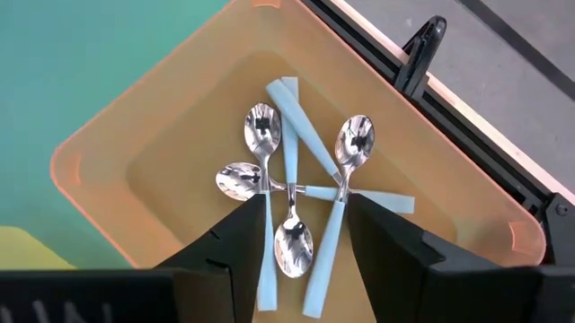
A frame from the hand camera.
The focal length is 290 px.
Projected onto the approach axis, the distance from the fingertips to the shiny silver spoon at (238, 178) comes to 11.0 centimeters.
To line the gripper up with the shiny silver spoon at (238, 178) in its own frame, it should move 4.7 centimeters to the left and 3.5 centimeters down.
